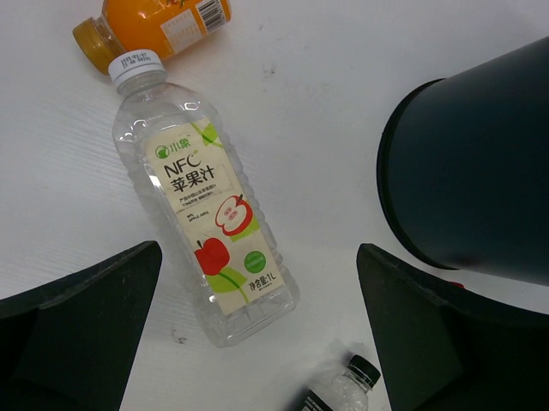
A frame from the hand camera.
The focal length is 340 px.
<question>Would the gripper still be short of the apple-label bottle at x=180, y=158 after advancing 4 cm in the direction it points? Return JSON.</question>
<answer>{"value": true}</answer>
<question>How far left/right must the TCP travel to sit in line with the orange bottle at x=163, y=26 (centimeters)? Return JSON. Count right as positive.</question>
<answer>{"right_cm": -7.5}</answer>
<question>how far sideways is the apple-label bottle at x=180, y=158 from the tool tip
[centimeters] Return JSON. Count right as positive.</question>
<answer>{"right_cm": -5.7}</answer>
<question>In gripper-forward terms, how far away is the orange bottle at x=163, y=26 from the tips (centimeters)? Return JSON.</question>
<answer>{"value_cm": 18.0}</answer>
